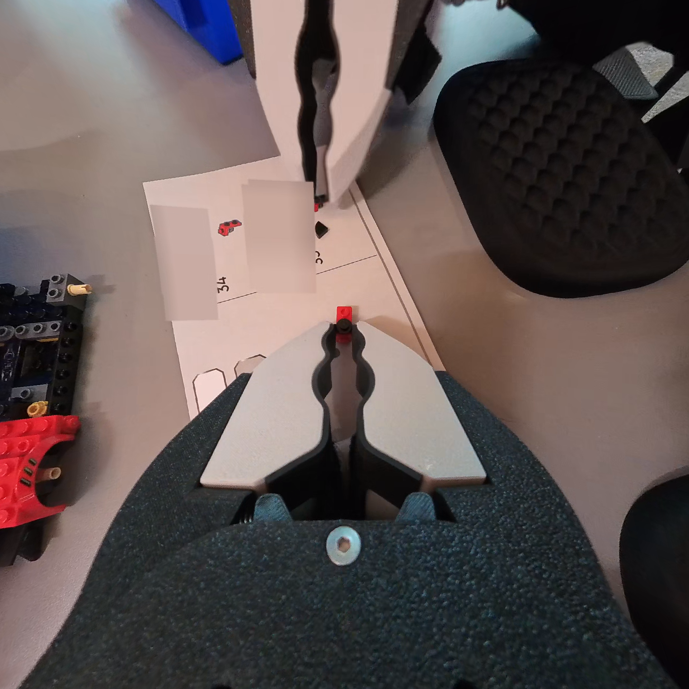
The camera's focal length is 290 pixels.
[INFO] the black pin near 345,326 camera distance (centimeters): 14.4
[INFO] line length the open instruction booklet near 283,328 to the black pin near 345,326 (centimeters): 3.5
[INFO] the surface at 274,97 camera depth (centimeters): 13.8
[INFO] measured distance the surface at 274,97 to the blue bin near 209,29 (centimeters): 13.4
